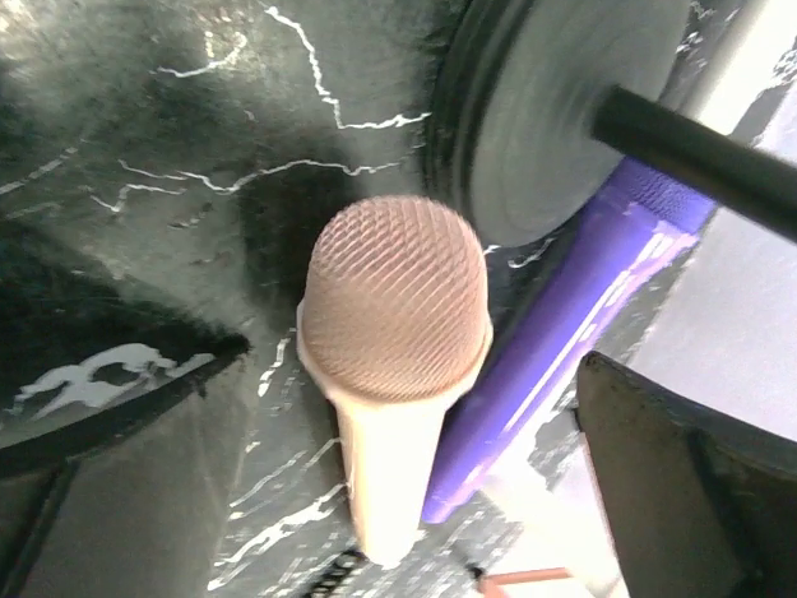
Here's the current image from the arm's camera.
Would you need to slide right to line up with the purple tube located at [644, 214]?
A: Yes
B: No
A
how far in front of the tool tip is the purple tube located at [644, 214], along the approach
A: 83 mm
B: 44 mm
C: 24 mm
D: 13 mm
A
